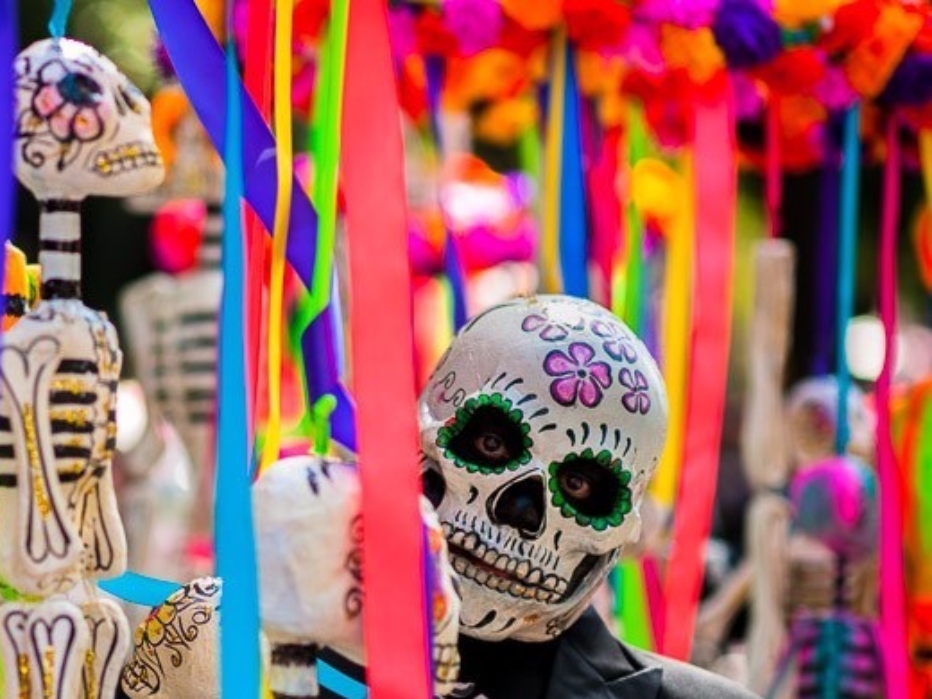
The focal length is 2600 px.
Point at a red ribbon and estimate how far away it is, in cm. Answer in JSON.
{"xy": [703, 359], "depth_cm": 219.2}
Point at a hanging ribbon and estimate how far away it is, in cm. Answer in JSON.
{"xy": [248, 633], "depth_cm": 140.9}
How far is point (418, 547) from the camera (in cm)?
143.0
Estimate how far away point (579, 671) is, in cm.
188.7
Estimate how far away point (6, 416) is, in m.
1.421
